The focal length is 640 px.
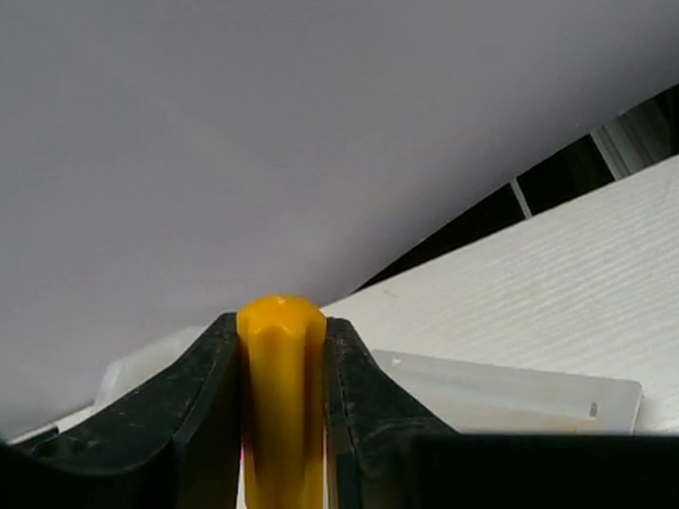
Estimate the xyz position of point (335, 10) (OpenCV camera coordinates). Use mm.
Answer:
(-2, -90, 236)

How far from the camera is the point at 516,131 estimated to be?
0.324 meters

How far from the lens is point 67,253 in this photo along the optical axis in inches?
12.50

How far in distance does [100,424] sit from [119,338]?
33.0cm

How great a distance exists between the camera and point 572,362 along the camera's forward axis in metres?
0.297

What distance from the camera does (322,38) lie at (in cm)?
24.6

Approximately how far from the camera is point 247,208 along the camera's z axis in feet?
1.056

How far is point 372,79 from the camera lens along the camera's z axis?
27.0 cm

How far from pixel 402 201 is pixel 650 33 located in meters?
0.139

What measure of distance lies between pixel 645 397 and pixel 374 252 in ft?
0.537

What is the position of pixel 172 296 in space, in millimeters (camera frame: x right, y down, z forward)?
(-98, 24, 371)

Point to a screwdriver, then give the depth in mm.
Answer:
(284, 434), 123 mm

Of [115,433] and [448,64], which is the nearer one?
[115,433]

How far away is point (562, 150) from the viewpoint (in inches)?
13.81

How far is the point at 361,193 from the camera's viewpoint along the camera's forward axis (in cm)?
33.6

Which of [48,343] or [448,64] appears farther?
[48,343]

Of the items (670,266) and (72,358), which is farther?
(72,358)

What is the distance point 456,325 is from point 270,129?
13.7 cm
